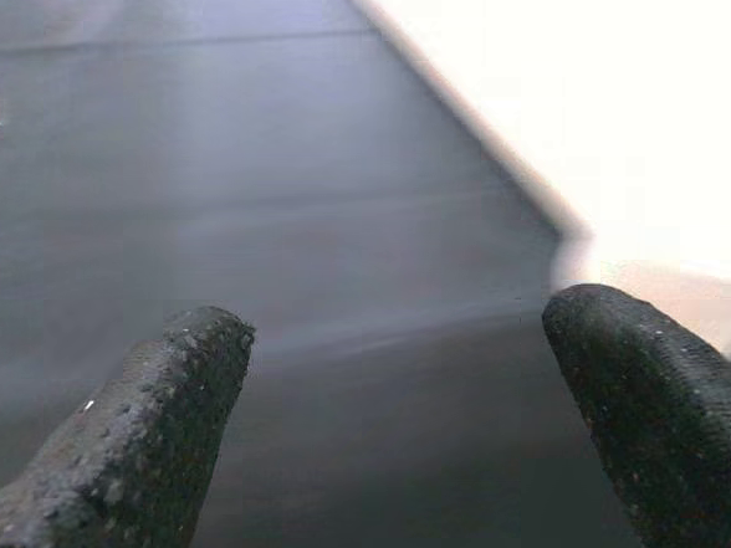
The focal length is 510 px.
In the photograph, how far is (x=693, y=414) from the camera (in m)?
0.06

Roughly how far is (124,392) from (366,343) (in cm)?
13.9

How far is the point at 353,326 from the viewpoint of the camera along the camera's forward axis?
0.21 m

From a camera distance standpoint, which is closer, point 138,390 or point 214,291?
point 138,390

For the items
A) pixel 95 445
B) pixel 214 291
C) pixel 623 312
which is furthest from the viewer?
pixel 214 291

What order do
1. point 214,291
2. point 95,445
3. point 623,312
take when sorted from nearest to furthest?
point 95,445
point 623,312
point 214,291

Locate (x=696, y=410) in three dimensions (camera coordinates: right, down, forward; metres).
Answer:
(0.041, 0.017, 0.062)

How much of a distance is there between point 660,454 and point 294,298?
0.539 feet

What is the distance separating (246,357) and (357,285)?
0.398 ft

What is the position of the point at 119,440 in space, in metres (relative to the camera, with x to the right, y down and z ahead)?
(-0.029, 0.019, 0.059)

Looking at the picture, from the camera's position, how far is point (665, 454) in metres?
0.07

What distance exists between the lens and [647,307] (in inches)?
3.24

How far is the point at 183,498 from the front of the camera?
0.07m

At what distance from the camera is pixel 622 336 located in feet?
0.26

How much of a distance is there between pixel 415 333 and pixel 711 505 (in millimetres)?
144

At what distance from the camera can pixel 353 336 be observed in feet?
0.67

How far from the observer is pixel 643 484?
7.3 cm

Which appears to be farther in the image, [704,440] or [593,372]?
[593,372]

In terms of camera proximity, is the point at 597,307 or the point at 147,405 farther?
the point at 597,307

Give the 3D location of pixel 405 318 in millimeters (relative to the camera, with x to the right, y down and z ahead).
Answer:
(17, 18, 208)

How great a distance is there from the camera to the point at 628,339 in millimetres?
76
